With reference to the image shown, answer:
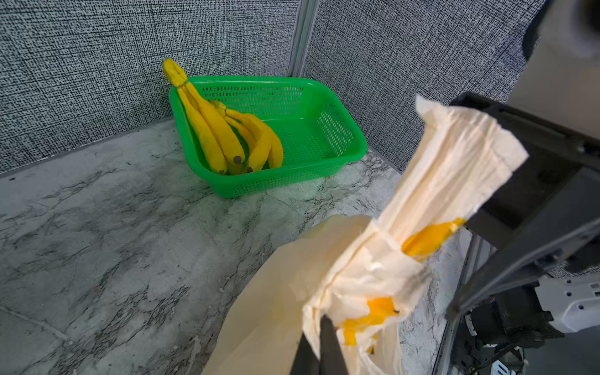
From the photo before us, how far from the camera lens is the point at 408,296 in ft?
0.328

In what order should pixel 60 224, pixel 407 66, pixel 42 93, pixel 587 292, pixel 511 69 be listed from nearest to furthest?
pixel 587 292, pixel 60 224, pixel 42 93, pixel 511 69, pixel 407 66

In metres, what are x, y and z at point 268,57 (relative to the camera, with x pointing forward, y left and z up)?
(0.703, 0.089, 0.348)

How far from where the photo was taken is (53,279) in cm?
32.8

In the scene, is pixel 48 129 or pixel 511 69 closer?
pixel 48 129

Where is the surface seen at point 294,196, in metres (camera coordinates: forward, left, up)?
(0.513, 0.010, -0.019)

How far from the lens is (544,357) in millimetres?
448

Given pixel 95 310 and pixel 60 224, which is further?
pixel 60 224

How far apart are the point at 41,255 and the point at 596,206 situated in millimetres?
530

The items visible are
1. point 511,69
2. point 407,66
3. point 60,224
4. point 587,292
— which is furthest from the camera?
point 407,66

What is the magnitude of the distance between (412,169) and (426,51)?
60.4 centimetres

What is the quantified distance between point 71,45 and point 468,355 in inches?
32.08

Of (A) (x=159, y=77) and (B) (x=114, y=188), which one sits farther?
(A) (x=159, y=77)

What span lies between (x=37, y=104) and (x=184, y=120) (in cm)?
21.7

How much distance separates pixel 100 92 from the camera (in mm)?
455

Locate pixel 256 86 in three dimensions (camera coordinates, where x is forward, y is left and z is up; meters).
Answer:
(0.558, 0.096, 0.215)

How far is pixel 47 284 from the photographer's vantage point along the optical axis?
0.323 m

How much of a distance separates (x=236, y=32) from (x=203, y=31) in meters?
0.086

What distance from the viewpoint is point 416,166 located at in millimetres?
92

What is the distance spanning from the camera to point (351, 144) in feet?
1.823

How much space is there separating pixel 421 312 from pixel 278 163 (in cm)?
38.7

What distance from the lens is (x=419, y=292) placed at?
0.333ft

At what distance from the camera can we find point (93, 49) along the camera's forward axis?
416mm
